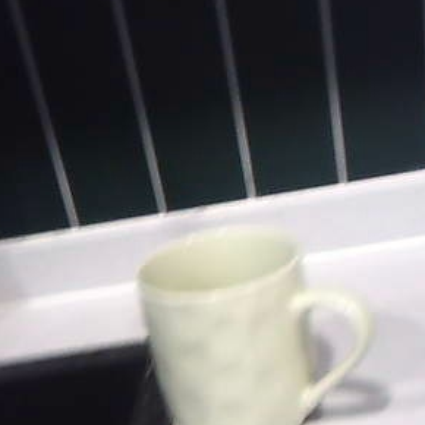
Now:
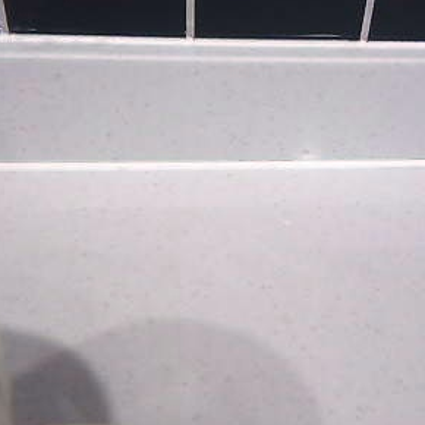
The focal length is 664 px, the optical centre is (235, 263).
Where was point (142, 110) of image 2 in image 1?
[323, 223]
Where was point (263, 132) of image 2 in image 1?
[389, 225]
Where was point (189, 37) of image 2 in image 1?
[343, 182]
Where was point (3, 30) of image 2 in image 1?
[252, 196]
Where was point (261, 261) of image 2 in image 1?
[398, 280]
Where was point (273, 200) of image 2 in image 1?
[401, 257]
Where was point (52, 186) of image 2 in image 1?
hidden
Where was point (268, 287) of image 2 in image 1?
[403, 289]
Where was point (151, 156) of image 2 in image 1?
[330, 248]
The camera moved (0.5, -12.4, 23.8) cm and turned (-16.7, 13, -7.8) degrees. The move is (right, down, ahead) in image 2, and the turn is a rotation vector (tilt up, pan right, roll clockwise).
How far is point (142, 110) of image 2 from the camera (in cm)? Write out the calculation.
Same point in image 1: (323, 223)
Lens distortion: small
With the camera's turn undone = (323, 223) rotated by (16.7, -13, 7.8) degrees = (190, 23)
Disparity in y = 23 − 110 = -87 px
Pixels from centre = 23 − 263 = -240 px
Depth = (focal length × move down − pixels from centre × move ahead) ÷ disparity = (664 × (-12.4) − (-240) × 23.8) ÷ (-87) = (-8233.6 − (-5712)) ÷ (-87) = -2521.6 ÷ (-87) = 29.0 cm
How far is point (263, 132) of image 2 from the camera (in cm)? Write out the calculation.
Same point in image 1: (389, 225)
Lens distortion: small
With the camera's turn undone = (389, 225) rotated by (16.7, -13, 7.8) degrees = (257, 38)
Disparity in y = 38 − 132 = -94 px
Pixels from centre = 38 − 263 = -225 px
Depth = (focal length × move down − pixels from centre × move ahead) ÷ disparity = (664 × (-12.4) − (-225) × 23.8) ÷ (-94) = (-8233.6 − (-5355)) ÷ (-94) = -2878.6 ÷ (-94) = 30.6 cm
